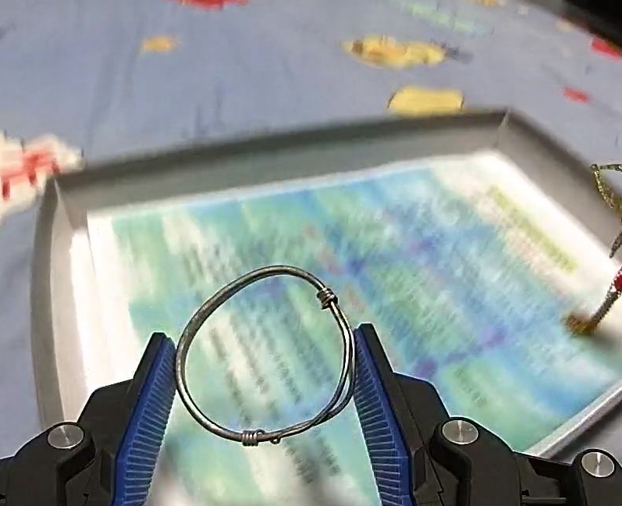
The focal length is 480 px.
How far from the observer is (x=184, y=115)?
0.312 m

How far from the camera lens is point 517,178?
0.985ft

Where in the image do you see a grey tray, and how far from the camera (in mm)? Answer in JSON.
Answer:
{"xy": [53, 272], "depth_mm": 174}

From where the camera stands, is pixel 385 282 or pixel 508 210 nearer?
pixel 385 282

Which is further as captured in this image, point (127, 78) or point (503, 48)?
point (503, 48)

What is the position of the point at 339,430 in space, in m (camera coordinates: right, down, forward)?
(0.011, 0.063, 0.162)

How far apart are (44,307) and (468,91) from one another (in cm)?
39.6

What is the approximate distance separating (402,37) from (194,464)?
1.681 feet

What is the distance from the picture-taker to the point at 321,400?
0.171 m

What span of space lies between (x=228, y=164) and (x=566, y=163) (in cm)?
21.0

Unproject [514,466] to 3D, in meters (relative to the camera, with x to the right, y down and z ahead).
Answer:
(0.035, 0.036, 0.070)

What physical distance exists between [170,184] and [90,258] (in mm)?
54

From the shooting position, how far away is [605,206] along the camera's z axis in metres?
0.253

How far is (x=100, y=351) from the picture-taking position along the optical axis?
0.562 ft

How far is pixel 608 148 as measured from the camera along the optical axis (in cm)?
37.4

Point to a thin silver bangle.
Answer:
(264, 357)

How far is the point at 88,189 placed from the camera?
0.209m

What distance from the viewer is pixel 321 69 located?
40.3 centimetres

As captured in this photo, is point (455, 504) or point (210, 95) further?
point (210, 95)
